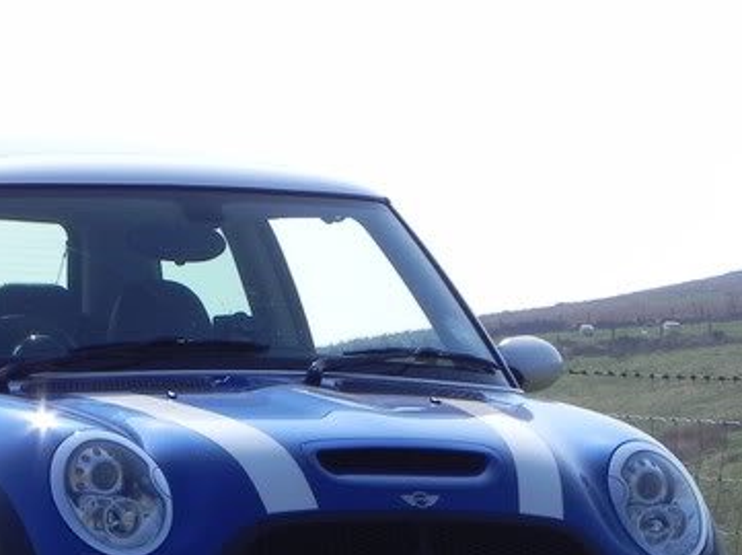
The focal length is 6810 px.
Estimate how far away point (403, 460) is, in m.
13.907
